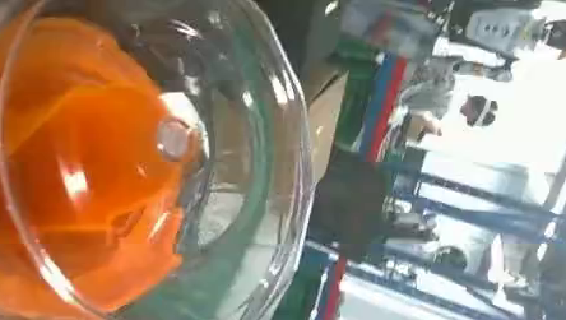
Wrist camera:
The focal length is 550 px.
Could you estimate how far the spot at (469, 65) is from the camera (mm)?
3162 millimetres.
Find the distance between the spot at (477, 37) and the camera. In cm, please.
301.1 centimetres.
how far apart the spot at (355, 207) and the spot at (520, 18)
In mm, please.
1628 millimetres.
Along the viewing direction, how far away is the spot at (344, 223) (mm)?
1947 millimetres.
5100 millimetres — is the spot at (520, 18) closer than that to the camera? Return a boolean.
True
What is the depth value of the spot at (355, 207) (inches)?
76.2 inches.
